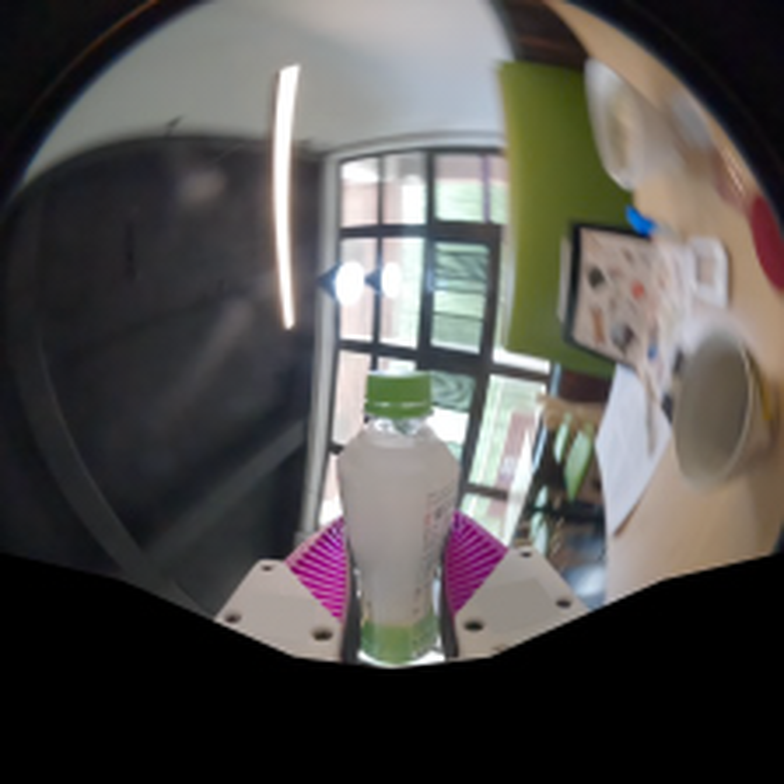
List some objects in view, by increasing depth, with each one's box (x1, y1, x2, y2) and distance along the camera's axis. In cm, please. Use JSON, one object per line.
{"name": "white paper sheet", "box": [595, 368, 672, 536], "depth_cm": 37.5}
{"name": "black framed tablet", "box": [564, 224, 654, 368], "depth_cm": 44.1}

